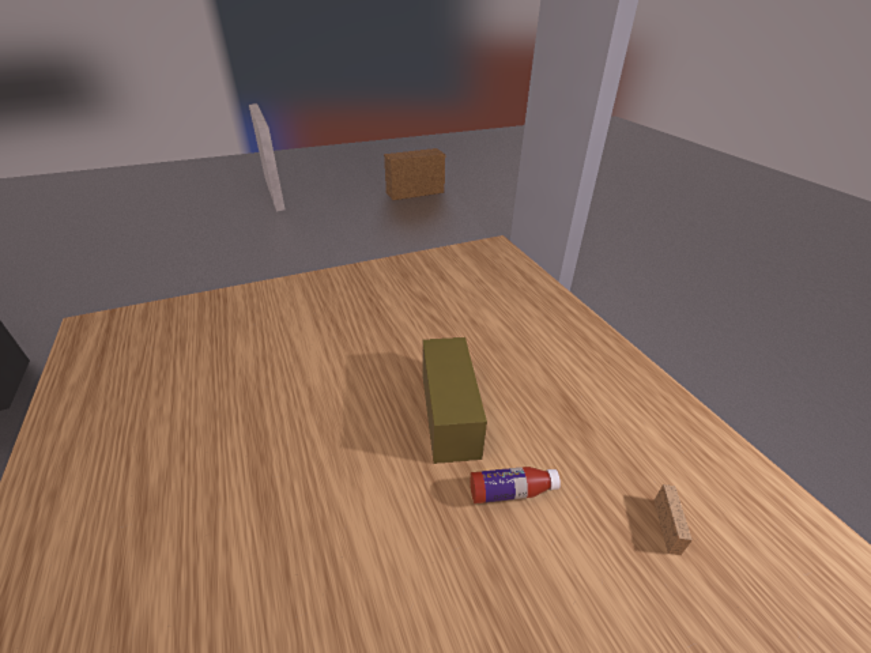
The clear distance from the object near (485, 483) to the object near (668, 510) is 6 in.
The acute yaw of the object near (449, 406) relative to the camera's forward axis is 7°.
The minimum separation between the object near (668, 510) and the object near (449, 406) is 11 in.
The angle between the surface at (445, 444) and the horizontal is 90°.
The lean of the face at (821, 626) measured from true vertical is 90°.
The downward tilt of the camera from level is 38°.
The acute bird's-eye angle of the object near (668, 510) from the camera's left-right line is 82°.
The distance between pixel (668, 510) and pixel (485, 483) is 10 in.
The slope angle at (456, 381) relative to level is 0°.
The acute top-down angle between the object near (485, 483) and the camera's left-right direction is 7°.
